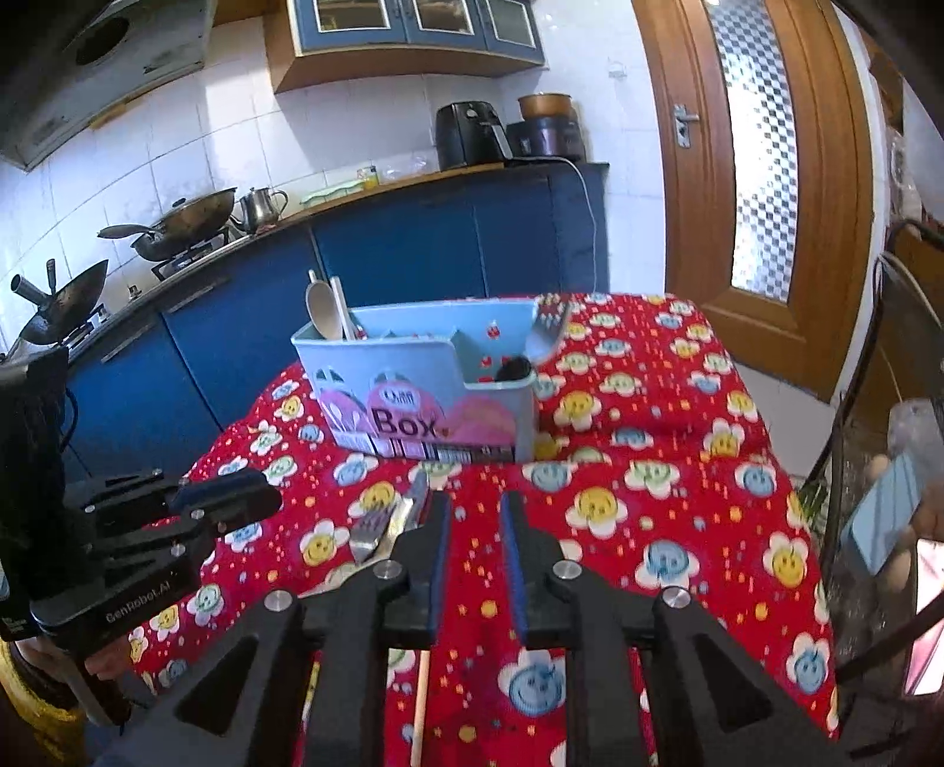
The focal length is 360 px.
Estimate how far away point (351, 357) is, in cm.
24.9
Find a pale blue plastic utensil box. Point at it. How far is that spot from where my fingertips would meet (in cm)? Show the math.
Where the fingertips would meet: at (476, 509), depth: about 12.9 cm
Pale blue plastic utensil box: at (414, 390), depth: about 25.1 cm
Ahead = object depth - fingertip depth = 25.1 - 12.9 = 12.2 cm
Right of the fingertips: about -4.2 cm
Down from the fingertips: about -5.0 cm
Distance = sqrt(ahead^2 + right^2 + down^2) = sqrt(12.2^2 + (-4.2)^2 + (-5.0)^2) = 13.8 cm
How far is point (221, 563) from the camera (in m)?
0.226
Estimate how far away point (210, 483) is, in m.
0.150
